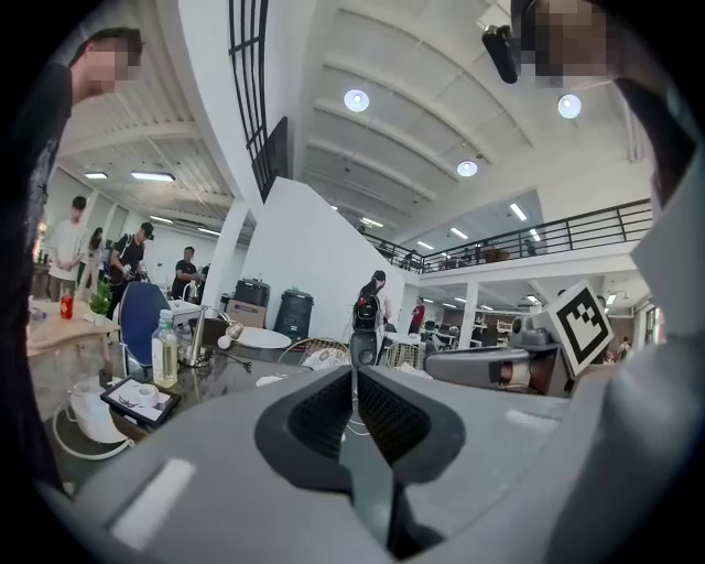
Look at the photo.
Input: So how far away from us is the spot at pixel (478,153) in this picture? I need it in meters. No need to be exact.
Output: approximately 3.4 meters
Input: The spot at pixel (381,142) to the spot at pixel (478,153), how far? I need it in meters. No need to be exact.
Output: approximately 2.9 meters
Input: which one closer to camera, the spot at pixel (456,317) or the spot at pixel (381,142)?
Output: the spot at pixel (381,142)
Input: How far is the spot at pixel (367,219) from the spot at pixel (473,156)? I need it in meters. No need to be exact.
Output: approximately 5.0 meters
